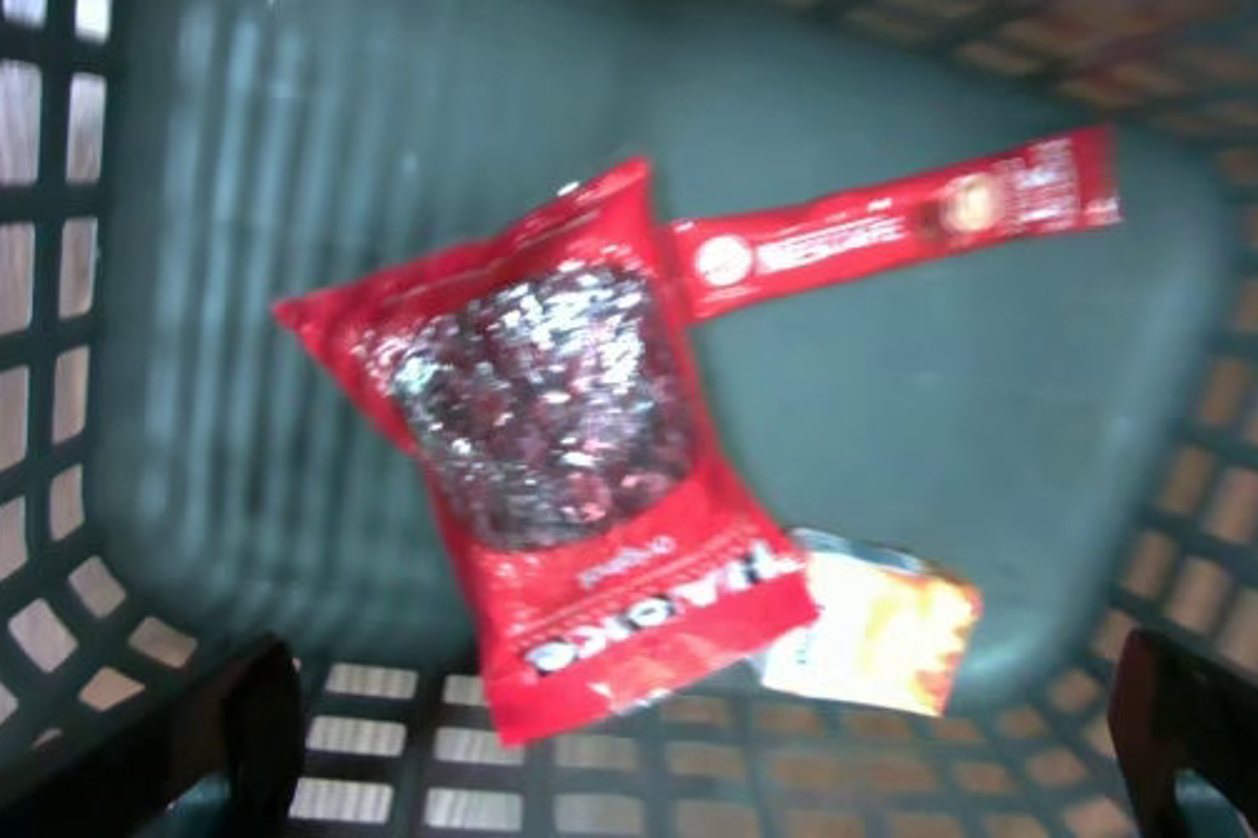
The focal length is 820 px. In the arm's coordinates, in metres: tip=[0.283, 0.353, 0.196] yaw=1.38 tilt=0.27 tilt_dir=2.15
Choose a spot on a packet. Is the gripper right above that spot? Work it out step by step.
Packet: pixel (501, 348)
Going straight down, the gripper lands at: (603, 372)
Offset right in the image ≈ -0.028 m
Offset up in the image ≈ 0.008 m
Image right, in the arm's axes = (cos(yaw), sin(yaw)) = (cos(1.38), sin(1.38)) = (0.190, 0.982)
Image up, in the arm's axes = (-sin(yaw), cos(yaw)) = (-0.982, 0.190)
Move = offset right × image right + offset up × image up = -0.028 × (0.190, 0.982) + 0.008 × (-0.982, 0.190) = (-0.013, -0.026) m
Target = tip + move = (0.283, 0.353) + (-0.013, -0.026) = (0.270, 0.327) m
Length of the move = √((-0.013)² + (-0.026)²) = 0.029 m
Lined up (within 0.02 m)? 0.029 ≥ 0.02, so no
